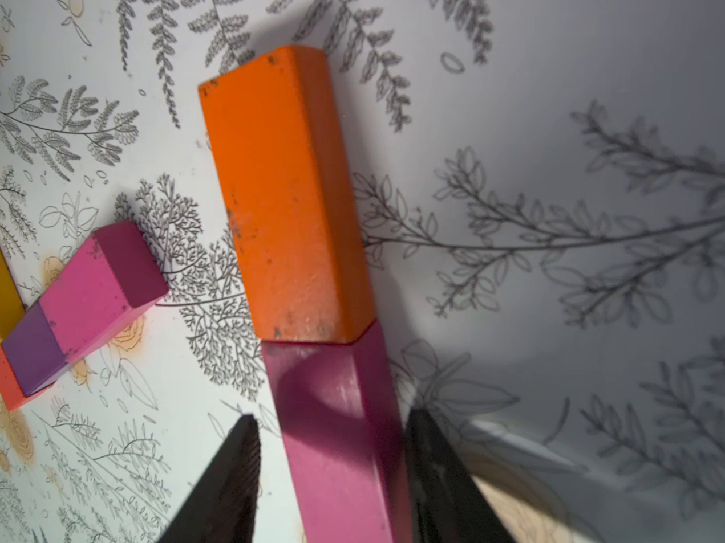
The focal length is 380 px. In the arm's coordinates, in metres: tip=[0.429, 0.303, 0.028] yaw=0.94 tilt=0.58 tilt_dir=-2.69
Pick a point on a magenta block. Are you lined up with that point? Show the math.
Magenta block: pixel (338, 452)
Spot straight below the gripper: (331, 435)
Error right in the picture: about 0.005 m
Error up in the picture: about 0.001 m
Picture right, in the arm's axes = (cos(yaw), sin(yaw)) = (cos(0.94), sin(0.94)) = (0.590, 0.808)
Picture up, in the arm's axes = (-sin(yaw), cos(yaw)) = (-0.808, 0.590)
Move = error right * picture right + error up * picture up = 0.005 * (0.590, 0.808) + 0.001 * (-0.808, 0.590) = (0.002, 0.005) m
Goal = tip + move = (0.429, 0.303) + (0.002, 0.005) = (0.431, 0.308) m
Distance to move = sqrt(0.002^2 + 0.005^2) = 0.005 m
Lined up (within 0.02 m)? 0.005 < 0.02, so yes
